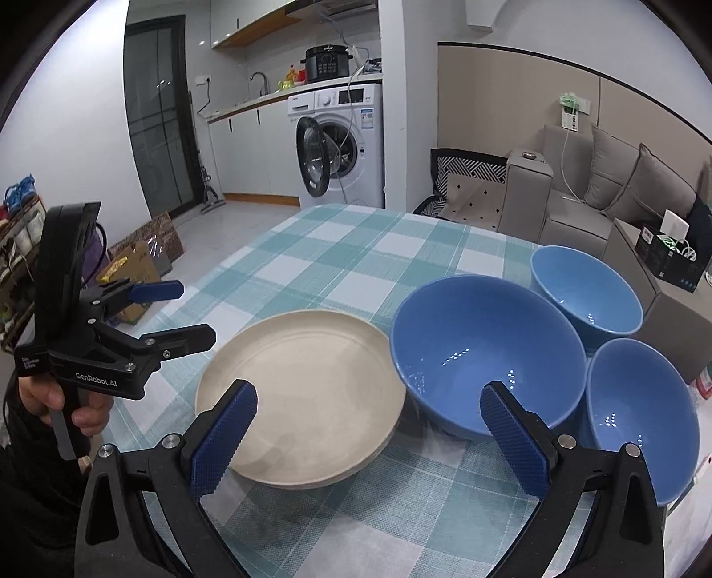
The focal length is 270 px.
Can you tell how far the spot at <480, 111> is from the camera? 4.2 feet.
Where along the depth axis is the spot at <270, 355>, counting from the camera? 1.0 feet.
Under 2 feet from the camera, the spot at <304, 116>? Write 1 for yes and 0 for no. 0
